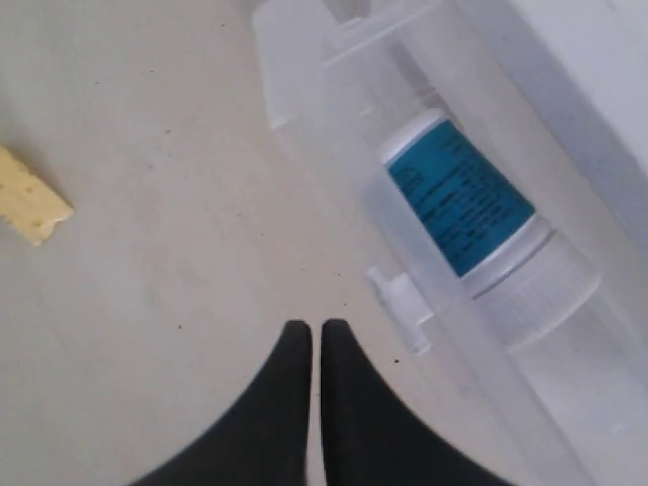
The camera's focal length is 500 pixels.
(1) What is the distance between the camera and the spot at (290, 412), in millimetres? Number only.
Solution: 78
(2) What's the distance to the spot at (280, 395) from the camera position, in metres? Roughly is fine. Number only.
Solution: 0.08
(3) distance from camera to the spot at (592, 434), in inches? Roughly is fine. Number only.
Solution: 12
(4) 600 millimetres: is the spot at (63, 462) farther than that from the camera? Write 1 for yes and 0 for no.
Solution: 0
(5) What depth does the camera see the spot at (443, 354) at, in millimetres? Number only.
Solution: 324
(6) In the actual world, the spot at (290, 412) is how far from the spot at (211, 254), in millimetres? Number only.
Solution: 271
